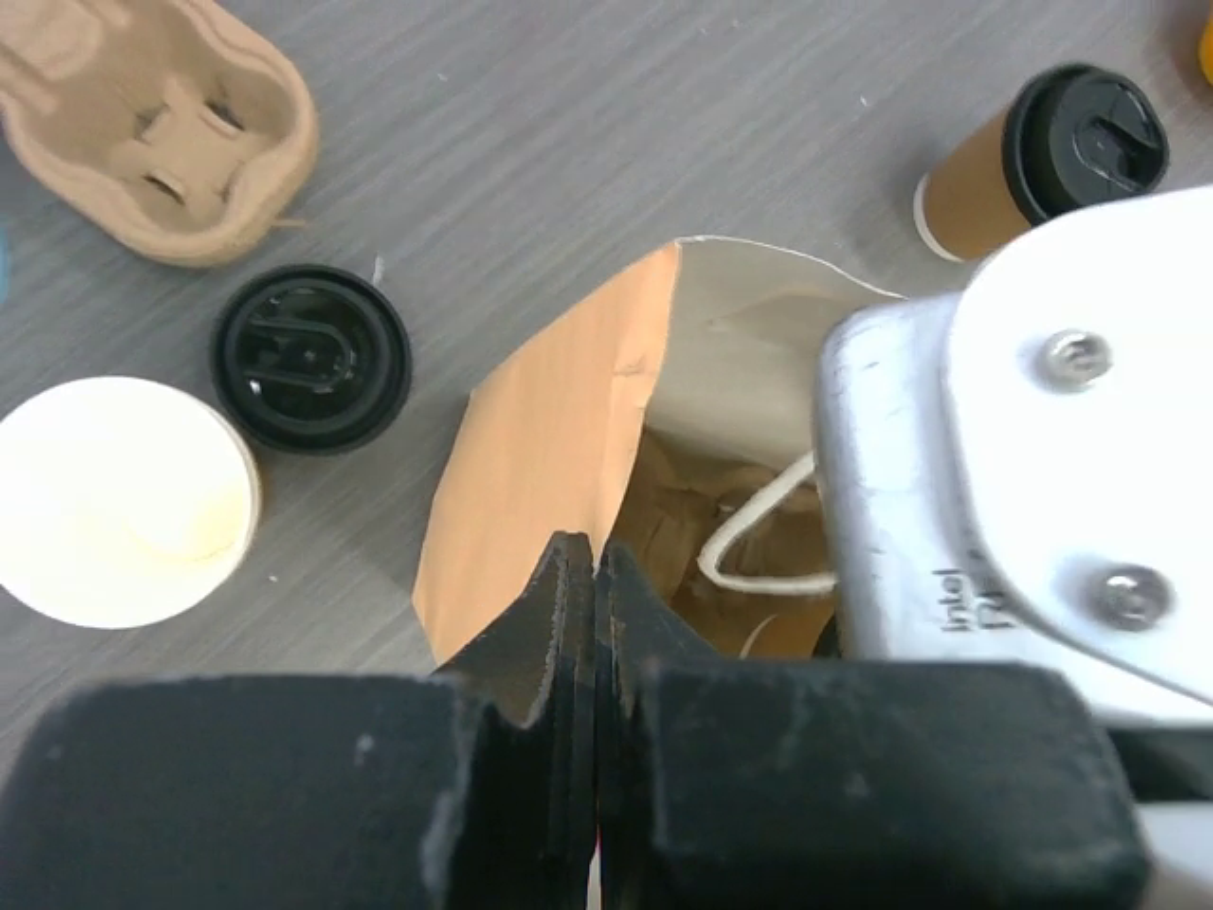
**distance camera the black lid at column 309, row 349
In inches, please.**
Somewhere near 13.2 inches.

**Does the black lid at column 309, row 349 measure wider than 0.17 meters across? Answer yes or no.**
no

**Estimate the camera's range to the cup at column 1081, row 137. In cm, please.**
Somewhere near 35.8 centimeters.

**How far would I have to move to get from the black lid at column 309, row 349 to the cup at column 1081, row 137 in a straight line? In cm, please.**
Estimated: 38.1 centimeters.

